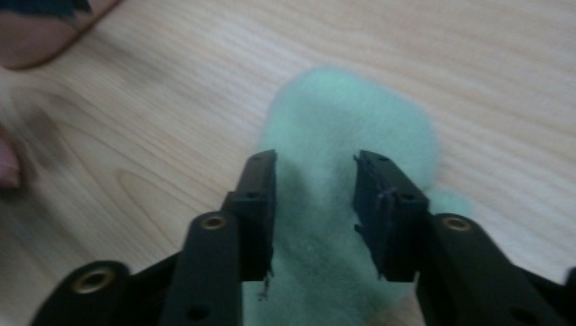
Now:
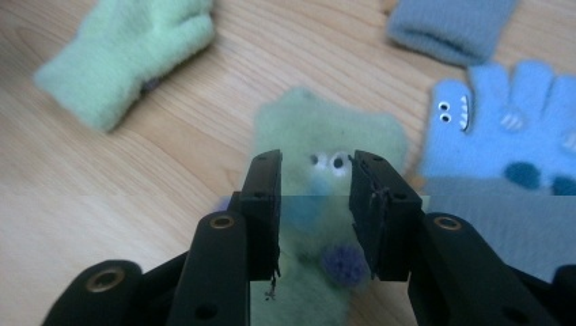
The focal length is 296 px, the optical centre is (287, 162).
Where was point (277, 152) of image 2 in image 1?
moved
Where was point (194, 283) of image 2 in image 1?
on the gripper
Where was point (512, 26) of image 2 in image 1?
out of view
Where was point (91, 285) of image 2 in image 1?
on the gripper
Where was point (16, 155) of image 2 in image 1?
out of view
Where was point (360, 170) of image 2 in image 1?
on the gripper
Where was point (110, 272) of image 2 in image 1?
on the gripper
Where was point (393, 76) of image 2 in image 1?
out of view
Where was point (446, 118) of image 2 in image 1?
out of view
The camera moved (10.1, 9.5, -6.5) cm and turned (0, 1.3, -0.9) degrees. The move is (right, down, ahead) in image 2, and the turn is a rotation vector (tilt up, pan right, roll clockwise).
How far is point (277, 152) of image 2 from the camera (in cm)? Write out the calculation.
In image 1: it moved, so can't triangulate
Depth ≈ 11.7 cm
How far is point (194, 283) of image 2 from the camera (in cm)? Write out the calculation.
In image 1: it moves with the camera, so can't triangulate
Depth ≈ 5.2 cm
